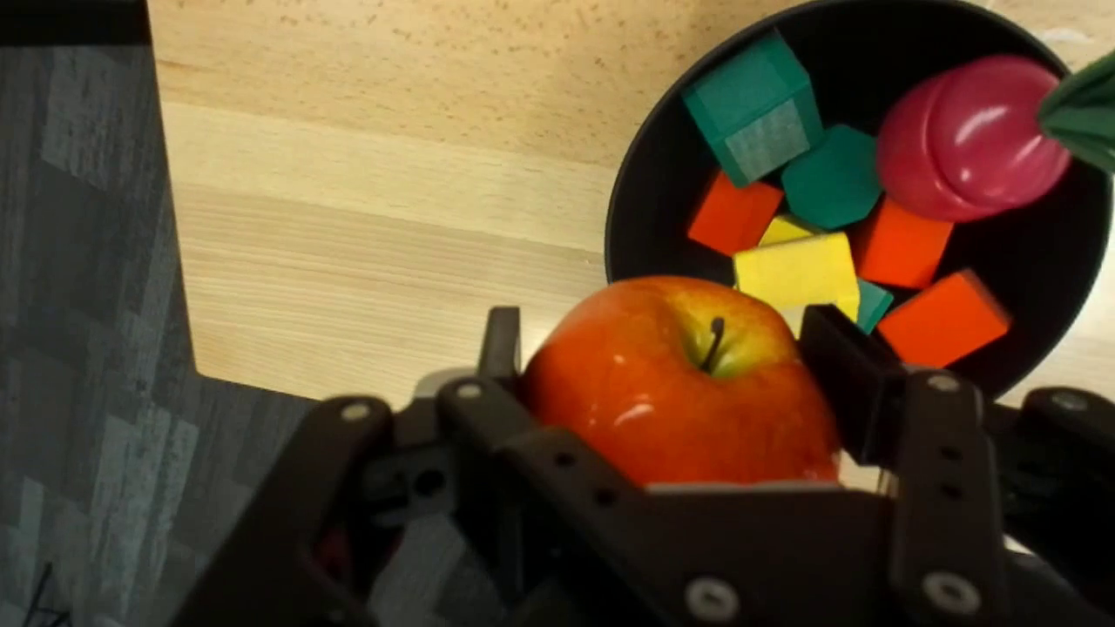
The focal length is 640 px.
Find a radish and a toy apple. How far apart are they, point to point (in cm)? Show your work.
Radish: at (967, 140), depth ≈ 20.0 cm
Toy apple: at (679, 391), depth ≈ 13.2 cm
Offset in the image plane ≈ 12.5 cm
Depth offset = 20.0 - 13.2 = 6.8 cm
Distance = √(offset in the image plane² + depth offset²) = √(12.5² + 6.8²) = 14.2 cm
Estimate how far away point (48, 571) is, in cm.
202.4
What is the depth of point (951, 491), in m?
0.085
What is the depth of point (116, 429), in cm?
171.1
